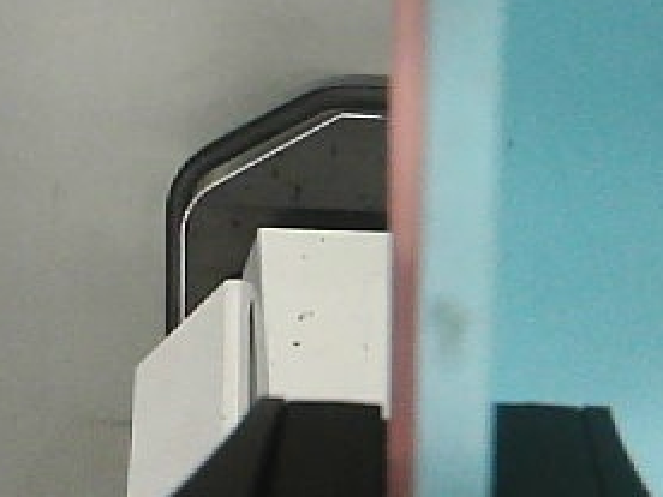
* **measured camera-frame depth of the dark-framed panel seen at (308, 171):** 1.044 m
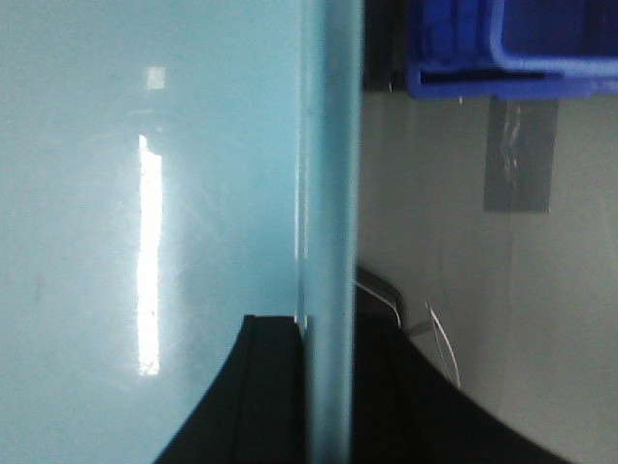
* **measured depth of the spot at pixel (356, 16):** 0.085 m
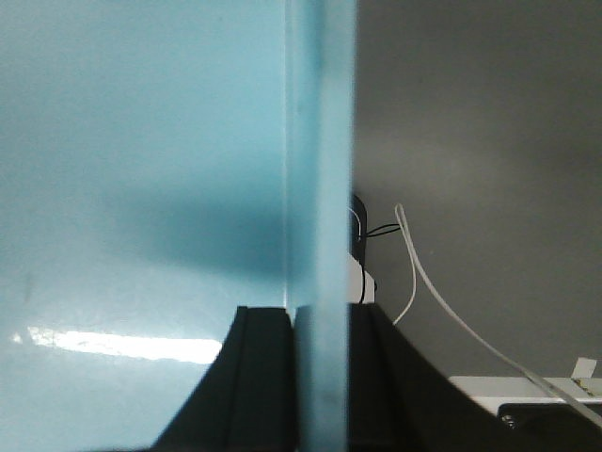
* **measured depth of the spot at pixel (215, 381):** 0.081 m
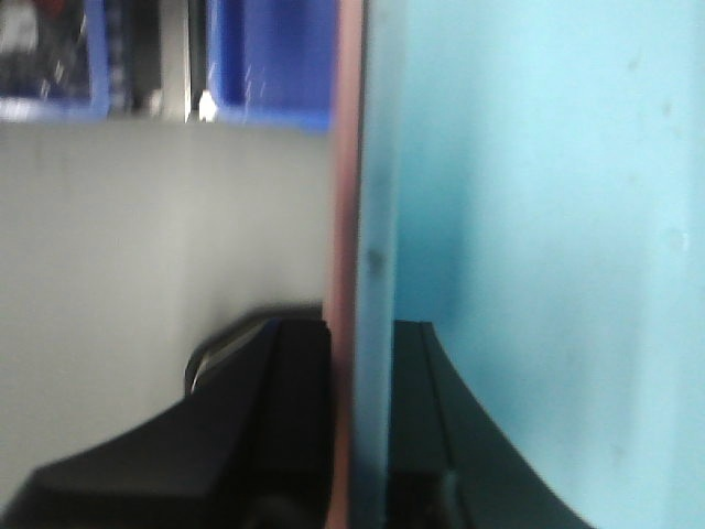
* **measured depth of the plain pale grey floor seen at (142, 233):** 1.008 m
